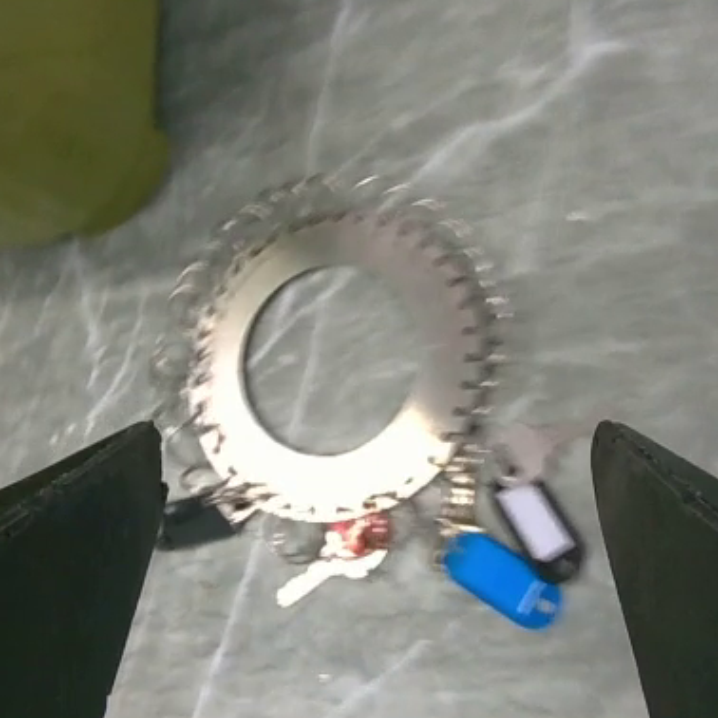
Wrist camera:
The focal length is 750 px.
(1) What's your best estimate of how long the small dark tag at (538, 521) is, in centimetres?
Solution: The object referred to as the small dark tag at (538, 521) is roughly 4 cm long.
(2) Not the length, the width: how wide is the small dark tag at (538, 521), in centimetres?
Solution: Side to side, the width of the small dark tag at (538, 521) is about 2 cm.
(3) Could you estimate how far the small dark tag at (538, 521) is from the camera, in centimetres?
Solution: The small dark tag at (538, 521) appears at a camera distance of 29 cm.
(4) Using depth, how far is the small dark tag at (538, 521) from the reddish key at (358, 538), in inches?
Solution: Going straight from the small dark tag at (538, 521) to the reddish key at (358, 538) covers 3 in.
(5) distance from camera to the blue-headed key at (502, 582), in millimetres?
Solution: The distance between the lens and the blue-headed key at (502, 582) is 289 mm.
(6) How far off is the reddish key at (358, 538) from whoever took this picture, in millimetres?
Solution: The estimated depth of the reddish key at (358, 538) from the camera is 314 mm.
